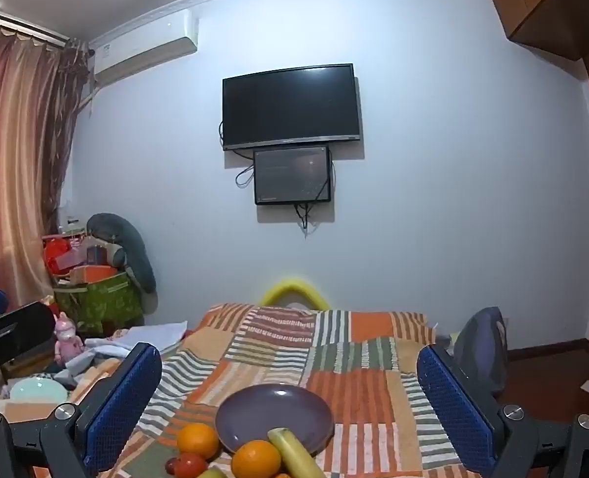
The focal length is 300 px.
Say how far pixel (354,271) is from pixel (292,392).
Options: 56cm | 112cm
112cm
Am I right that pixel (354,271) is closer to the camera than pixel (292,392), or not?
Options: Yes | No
No
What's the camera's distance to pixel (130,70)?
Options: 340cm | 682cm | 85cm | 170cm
170cm
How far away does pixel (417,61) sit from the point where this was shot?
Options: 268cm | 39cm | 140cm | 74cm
140cm
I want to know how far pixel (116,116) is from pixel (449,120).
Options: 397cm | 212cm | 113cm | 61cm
212cm
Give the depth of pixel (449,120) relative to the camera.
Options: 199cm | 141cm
141cm
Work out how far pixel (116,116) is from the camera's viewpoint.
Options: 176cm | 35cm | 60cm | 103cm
176cm
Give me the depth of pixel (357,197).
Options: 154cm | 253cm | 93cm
154cm
